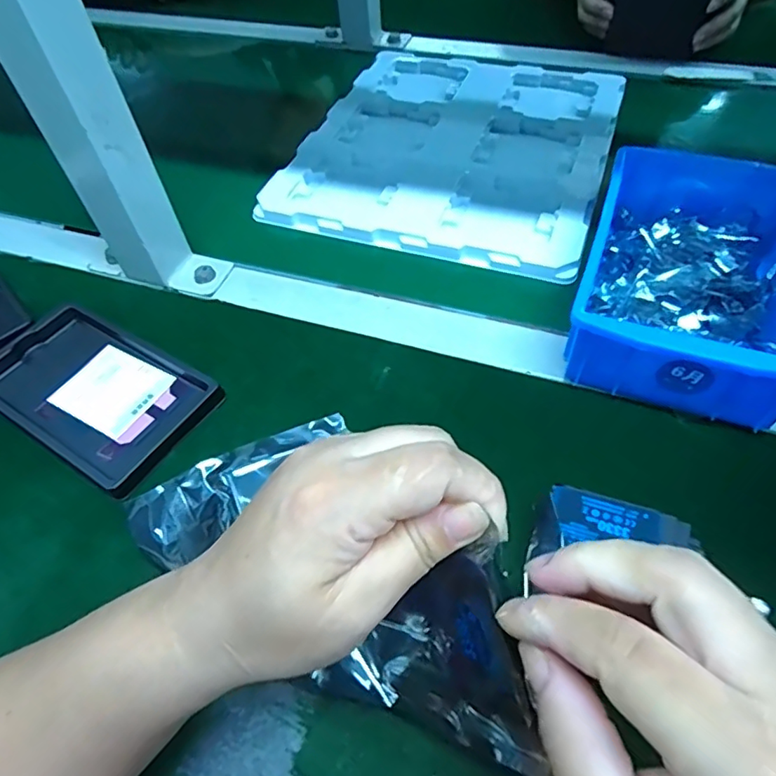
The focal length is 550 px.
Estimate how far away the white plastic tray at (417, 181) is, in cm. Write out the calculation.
Edge pixels: (261, 188), (582, 252)
True size: about 31.5 cm
Size in pixels = sqrt((582 - 261)^2 + (252 - 188)^2) = 327 px
Distance from the camera = focal length * true size / size in pixels = 550 * 31.5 / 327 = 53.0 cm
